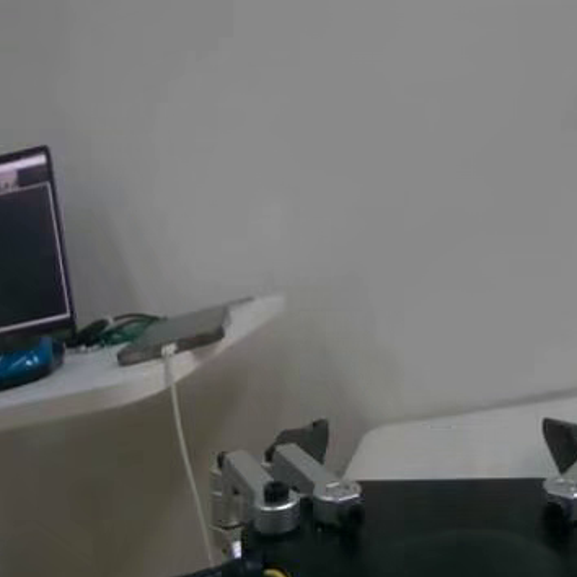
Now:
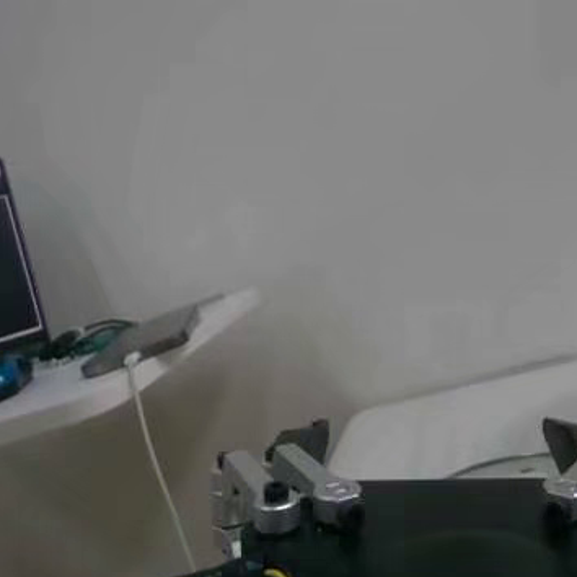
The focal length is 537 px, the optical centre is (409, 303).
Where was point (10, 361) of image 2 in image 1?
[46, 342]
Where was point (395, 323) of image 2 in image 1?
[418, 340]
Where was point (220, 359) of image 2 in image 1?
[240, 361]
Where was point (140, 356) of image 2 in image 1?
[176, 348]
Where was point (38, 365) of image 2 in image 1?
[68, 351]
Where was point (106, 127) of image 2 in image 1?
[152, 125]
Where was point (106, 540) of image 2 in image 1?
[107, 534]
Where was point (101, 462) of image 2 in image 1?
[111, 454]
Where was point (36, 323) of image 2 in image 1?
[64, 310]
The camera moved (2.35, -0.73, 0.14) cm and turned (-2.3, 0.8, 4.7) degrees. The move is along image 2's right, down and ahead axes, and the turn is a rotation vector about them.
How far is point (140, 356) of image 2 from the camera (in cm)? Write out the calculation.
In image 1: (176, 348)
Lens distortion: small
With the camera's turn undone = (176, 348) rotated by (2.3, -0.8, -4.7) degrees = (171, 346)
Disparity in x = 171 - 140 = 31 px
Pixels from centre = 171 - 409 = -238 px
Depth = (focal length * move right - pixels from centre * move ahead) / disparity = (537 * 2.35 - (-238) * 0.14) / 31 = (1261.95 - (-33.32)) / 31 = 1295.27 / 31 = 41.8 cm
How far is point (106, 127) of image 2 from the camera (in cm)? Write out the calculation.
In image 1: (152, 125)
Lens distortion: small
With the camera's turn undone = (152, 125) rotated by (2.3, -0.8, -4.7) degrees = (124, 122)
Disparity in x = 124 - 106 = 18 px
Pixels from centre = 124 - 409 = -285 px
Depth = (focal length * move right - pixels from centre * move ahead) / disparity = (537 * 2.35 - (-285) * 0.14) / 18 = (1261.95 - (-39.9)) / 18 = 1301.85 / 18 = 72.3 cm
